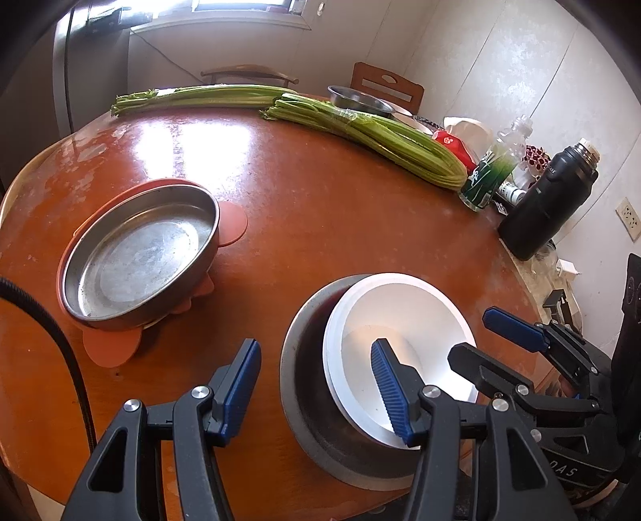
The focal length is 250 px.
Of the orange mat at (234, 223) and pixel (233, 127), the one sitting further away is pixel (233, 127).
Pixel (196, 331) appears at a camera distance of 16.0 cm.
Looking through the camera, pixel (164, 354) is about 14.3 cm away.
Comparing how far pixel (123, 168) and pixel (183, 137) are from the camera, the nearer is pixel (123, 168).
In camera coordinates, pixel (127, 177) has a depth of 22.1 cm.
